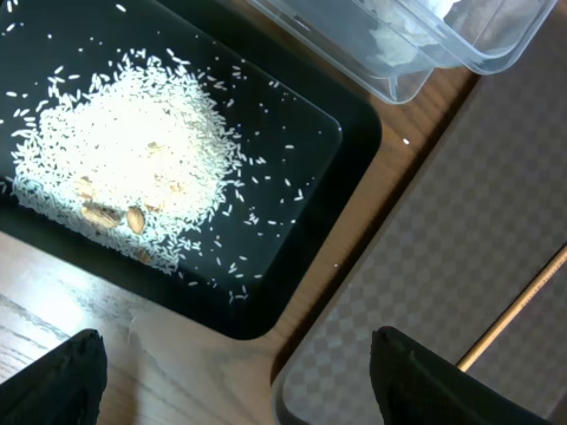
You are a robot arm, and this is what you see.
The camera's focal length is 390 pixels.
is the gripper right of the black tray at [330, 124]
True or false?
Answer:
false
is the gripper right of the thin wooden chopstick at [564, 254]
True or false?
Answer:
false
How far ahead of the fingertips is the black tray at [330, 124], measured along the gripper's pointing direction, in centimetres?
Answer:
22.3 cm
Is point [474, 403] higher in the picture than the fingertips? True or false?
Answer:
false
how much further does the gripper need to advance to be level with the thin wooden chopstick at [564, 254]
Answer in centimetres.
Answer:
23.0 cm
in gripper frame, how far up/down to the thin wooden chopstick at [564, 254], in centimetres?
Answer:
down by 11.7 cm
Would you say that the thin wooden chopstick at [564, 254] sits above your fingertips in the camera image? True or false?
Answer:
true
